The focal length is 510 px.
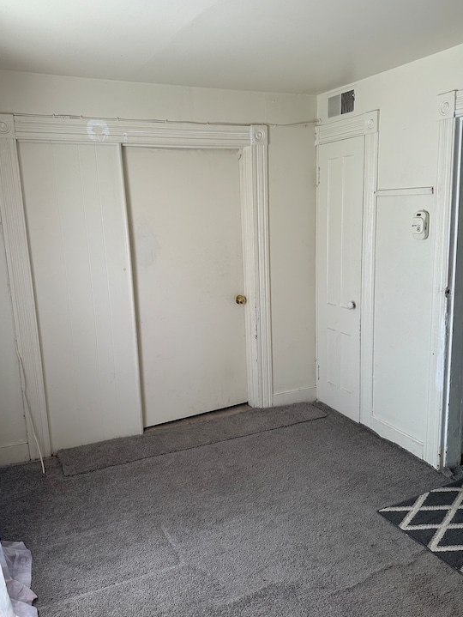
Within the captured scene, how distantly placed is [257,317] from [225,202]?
0.87 metres

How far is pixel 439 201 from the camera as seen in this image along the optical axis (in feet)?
9.15

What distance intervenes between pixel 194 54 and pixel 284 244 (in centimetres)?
154

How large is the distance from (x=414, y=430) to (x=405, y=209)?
4.43 ft

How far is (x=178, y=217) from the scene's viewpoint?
139 inches

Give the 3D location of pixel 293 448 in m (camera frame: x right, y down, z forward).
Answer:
(0.41, 0.92, 3.33)

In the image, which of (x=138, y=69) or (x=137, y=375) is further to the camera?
(x=137, y=375)

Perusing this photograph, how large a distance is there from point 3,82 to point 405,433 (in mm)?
3185

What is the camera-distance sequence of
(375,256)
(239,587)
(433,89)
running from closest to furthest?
(239,587), (433,89), (375,256)

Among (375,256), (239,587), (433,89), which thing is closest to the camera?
(239,587)

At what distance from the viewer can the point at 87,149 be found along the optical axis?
3144 millimetres

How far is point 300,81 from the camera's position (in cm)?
328

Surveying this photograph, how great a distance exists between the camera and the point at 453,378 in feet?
9.63

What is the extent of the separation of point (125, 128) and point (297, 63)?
1.13 metres

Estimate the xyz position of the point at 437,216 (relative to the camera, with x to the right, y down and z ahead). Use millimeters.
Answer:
(1139, -507, 2810)

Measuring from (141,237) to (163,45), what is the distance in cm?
128

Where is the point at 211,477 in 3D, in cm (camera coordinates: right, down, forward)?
(-12, 100, 301)

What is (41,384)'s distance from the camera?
3211 mm

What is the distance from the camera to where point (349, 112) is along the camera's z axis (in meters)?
3.39

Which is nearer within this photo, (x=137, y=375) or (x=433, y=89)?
(x=433, y=89)

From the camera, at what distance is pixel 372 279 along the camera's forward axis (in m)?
3.35

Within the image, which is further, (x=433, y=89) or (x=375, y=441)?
(x=375, y=441)

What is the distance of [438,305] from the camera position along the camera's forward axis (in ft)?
9.43
